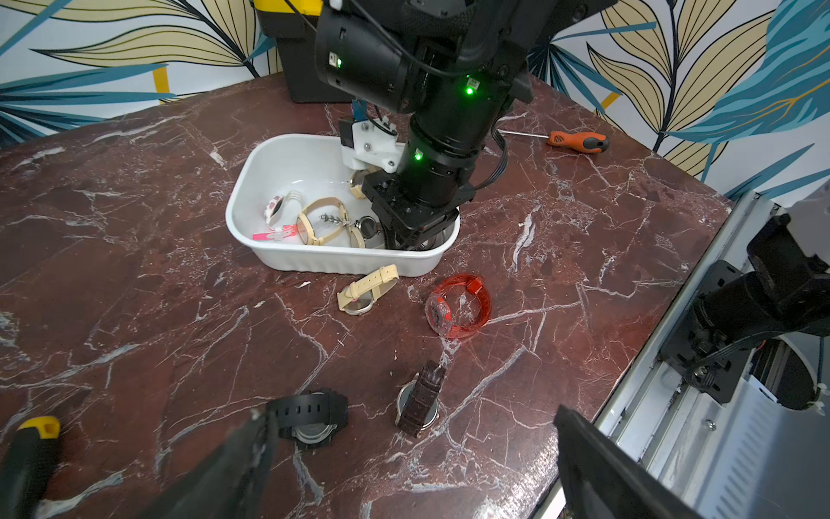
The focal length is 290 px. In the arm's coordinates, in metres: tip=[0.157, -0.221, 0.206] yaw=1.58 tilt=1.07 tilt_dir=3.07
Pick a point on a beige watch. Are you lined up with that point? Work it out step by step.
Beige watch: pixel (365, 290)
Going straight down, the gripper lands at: (383, 451)
Offset right in the image ~ -0.027 m
Offset up in the image ~ 0.132 m
Image right, in the arm's axes = (cos(yaw), sin(yaw)) = (cos(1.58), sin(1.58)) = (-0.009, 1.000)
Image up, in the arm's axes = (-sin(yaw), cos(yaw)) = (-1.000, -0.009)
Move = offset right * image right + offset up * image up = -0.027 * (-0.009, 1.000) + 0.132 * (-1.000, -0.009) = (-0.132, -0.028) m
New position = tip + move = (0.157, -0.221) + (-0.132, -0.028) = (0.025, -0.249) m
Length of the move = sqrt((-0.132)**2 + (-0.028)**2) = 0.135 m
Lined up (within 0.02 m)? 0.135 >= 0.02, so no
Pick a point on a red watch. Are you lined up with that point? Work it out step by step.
Red watch: pixel (458, 305)
Going straight down, the gripper lands at: (383, 451)
Offset right in the image ~ 0.081 m
Offset up in the image ~ 0.137 m
Image right, in the arm's axes = (cos(yaw), sin(yaw)) = (cos(1.58), sin(1.58)) = (-0.009, 1.000)
Image up, in the arm's axes = (-sin(yaw), cos(yaw)) = (-1.000, -0.009)
Move = offset right * image right + offset up * image up = 0.081 * (-0.009, 1.000) + 0.137 * (-1.000, -0.009) = (-0.138, 0.080) m
New position = tip + move = (0.157, -0.221) + (-0.138, 0.080) = (0.019, -0.141) m
Length of the move = sqrt((-0.138)**2 + 0.080**2) = 0.160 m
Lined up (within 0.02 m)? 0.160 >= 0.02, so no
